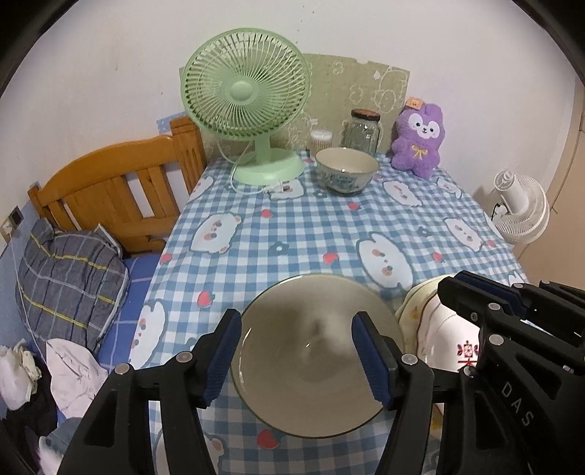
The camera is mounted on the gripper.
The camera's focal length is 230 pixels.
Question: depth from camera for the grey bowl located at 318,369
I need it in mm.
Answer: 164 millimeters

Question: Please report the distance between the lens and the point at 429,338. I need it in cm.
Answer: 18.7 centimeters

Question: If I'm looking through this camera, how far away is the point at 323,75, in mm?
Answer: 415 millimeters

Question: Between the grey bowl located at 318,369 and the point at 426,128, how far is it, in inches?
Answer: 23.0 inches

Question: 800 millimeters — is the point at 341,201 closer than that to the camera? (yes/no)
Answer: yes

